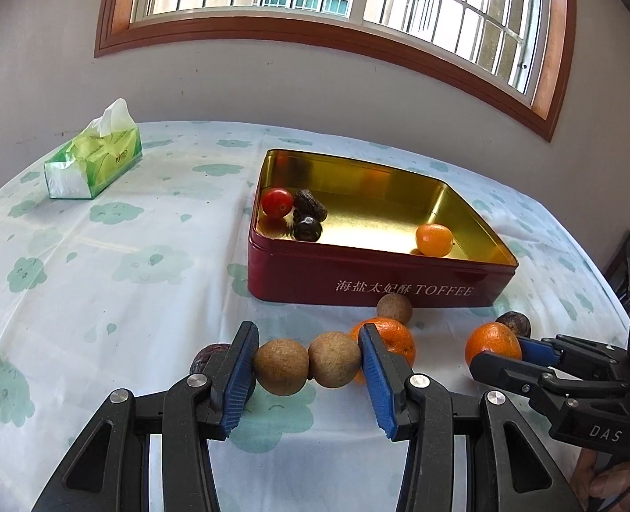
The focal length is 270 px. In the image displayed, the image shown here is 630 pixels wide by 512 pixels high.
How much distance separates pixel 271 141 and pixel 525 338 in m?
0.476

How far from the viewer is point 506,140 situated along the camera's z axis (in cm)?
66.5

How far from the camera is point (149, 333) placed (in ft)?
0.462

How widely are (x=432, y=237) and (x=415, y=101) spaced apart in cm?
57.2

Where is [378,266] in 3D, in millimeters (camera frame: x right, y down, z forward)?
(41, 7, 172)

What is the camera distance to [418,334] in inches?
7.19

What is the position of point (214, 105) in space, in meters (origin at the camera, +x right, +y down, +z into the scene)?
(-0.266, -0.403, 0.605)

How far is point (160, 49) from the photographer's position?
0.477 meters

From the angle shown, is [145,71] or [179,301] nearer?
[179,301]

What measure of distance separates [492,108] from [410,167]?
459 millimetres

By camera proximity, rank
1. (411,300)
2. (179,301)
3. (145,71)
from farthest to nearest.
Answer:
(145,71), (411,300), (179,301)

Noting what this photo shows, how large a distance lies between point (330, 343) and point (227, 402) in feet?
0.162

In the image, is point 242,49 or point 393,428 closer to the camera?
point 393,428

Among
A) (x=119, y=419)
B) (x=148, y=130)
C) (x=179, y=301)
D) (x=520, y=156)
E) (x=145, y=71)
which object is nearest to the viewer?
(x=119, y=419)

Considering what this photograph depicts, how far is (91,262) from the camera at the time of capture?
0.169 m

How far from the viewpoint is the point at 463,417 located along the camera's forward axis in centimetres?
6.2

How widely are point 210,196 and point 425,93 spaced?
2.149 feet

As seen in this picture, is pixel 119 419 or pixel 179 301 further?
pixel 179 301

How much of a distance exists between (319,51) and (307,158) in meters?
0.469

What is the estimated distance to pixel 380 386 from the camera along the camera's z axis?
0.268ft

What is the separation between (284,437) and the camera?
4.51 inches

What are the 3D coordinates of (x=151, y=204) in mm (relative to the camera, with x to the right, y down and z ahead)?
(-176, -57, 248)

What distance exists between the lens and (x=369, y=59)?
54.9 cm
